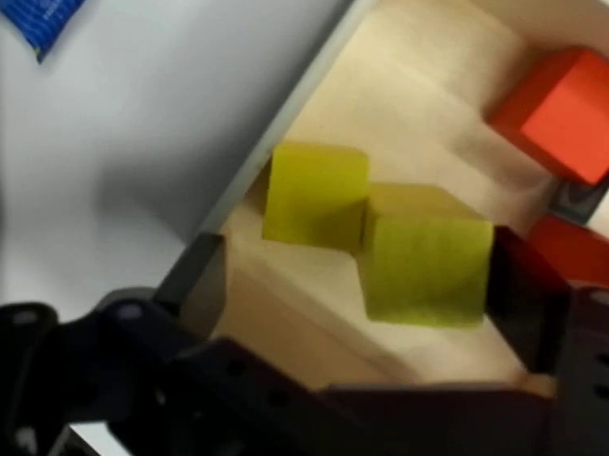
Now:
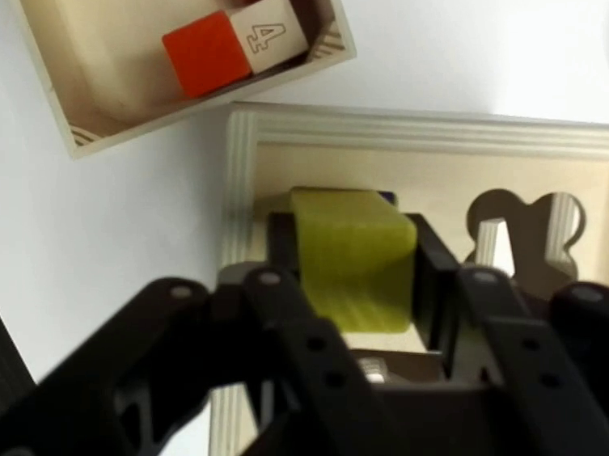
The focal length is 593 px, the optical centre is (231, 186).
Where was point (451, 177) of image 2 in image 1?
out of view
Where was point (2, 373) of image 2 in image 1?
out of view
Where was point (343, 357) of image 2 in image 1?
on the gripper
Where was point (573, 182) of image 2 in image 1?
out of view
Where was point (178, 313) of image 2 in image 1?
on the gripper
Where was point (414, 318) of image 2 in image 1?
on the gripper
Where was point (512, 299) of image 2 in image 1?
on the gripper
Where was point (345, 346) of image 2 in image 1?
on the gripper
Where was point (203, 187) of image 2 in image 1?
hidden
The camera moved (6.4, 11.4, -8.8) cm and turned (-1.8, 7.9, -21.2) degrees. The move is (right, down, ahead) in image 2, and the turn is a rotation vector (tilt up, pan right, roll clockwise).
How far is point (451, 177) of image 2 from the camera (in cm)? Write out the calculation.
Same point in image 1: out of view, so can't triangulate
Depth ≈ 20.8 cm
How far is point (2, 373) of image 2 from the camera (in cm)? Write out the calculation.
Same point in image 1: out of view, so can't triangulate
Depth ≈ 117.0 cm
